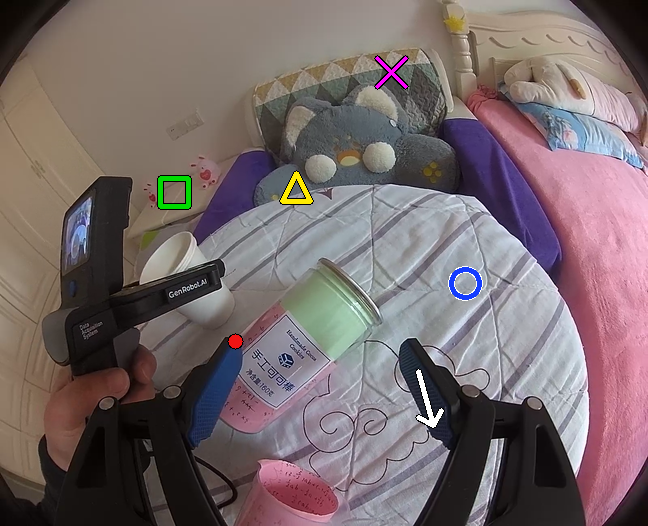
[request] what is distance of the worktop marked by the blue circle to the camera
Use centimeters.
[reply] 18.6 cm.
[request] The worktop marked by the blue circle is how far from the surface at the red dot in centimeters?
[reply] 18.1 cm.
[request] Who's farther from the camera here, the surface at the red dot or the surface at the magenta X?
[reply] The surface at the magenta X.
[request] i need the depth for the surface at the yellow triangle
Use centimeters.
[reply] 72.4 cm.
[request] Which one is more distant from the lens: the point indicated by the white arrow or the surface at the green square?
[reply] The surface at the green square.
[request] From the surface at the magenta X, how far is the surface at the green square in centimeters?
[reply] 126.5 cm.
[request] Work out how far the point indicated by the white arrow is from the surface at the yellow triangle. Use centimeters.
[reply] 73.9 cm.
